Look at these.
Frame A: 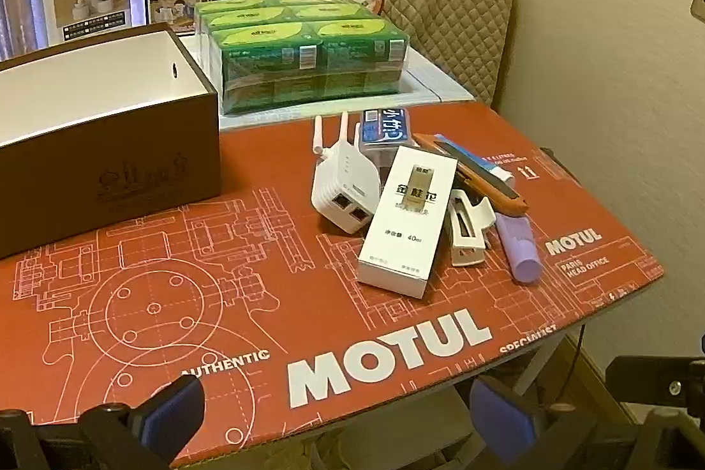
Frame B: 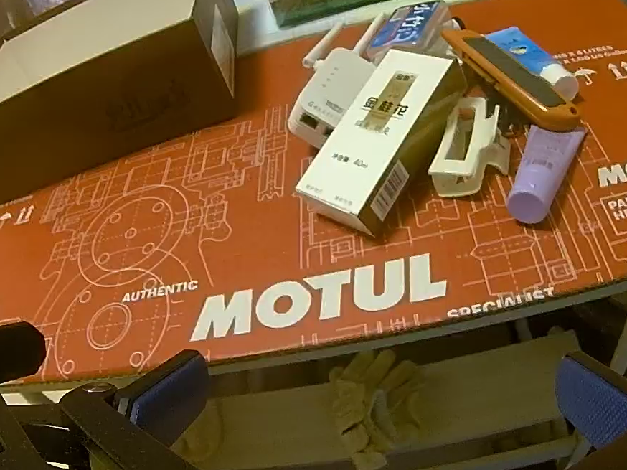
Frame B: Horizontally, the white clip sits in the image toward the right.
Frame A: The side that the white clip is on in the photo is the right.
